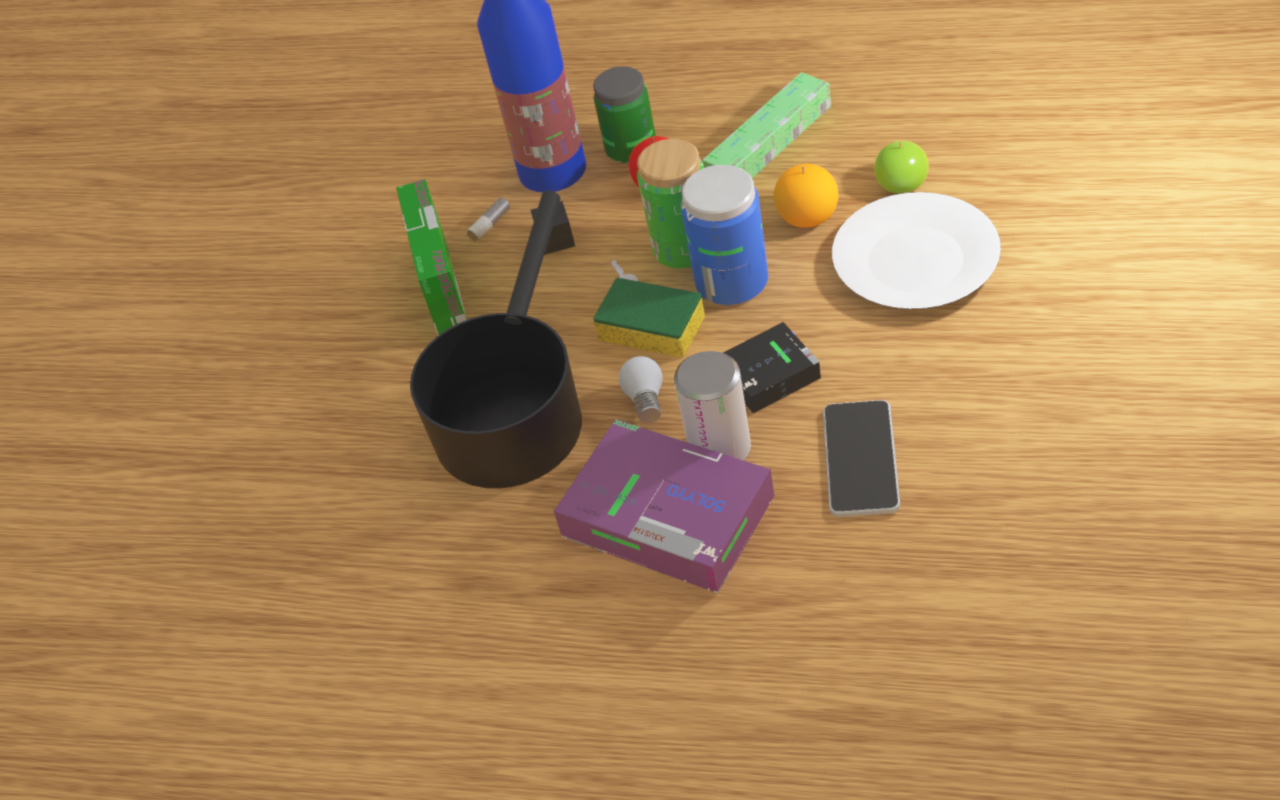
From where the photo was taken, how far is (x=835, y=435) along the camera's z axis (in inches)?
65.22

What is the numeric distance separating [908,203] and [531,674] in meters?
0.724

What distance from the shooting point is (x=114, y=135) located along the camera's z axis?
2.211m

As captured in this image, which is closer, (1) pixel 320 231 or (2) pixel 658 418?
(2) pixel 658 418

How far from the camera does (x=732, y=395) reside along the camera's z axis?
157.9cm

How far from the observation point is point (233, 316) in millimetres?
1930

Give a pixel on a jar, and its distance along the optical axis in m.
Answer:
(724,234), 1.726 m

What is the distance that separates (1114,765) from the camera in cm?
138.0

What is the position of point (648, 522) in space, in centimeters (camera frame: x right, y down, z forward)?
(0.8, 12.1, 157.2)

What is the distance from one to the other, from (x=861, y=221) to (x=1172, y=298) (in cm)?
35.7

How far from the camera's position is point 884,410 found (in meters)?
1.669

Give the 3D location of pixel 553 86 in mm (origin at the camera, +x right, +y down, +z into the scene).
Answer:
(-102, -371, 1885)

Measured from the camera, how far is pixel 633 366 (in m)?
1.711

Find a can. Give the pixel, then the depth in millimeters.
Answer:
(713, 403), 1573 millimeters

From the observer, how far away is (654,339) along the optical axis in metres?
1.765

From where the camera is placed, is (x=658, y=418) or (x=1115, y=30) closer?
(x=658, y=418)

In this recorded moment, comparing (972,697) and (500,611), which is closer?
(972,697)

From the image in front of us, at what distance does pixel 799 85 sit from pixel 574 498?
0.683 metres

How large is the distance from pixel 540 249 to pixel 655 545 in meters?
0.396
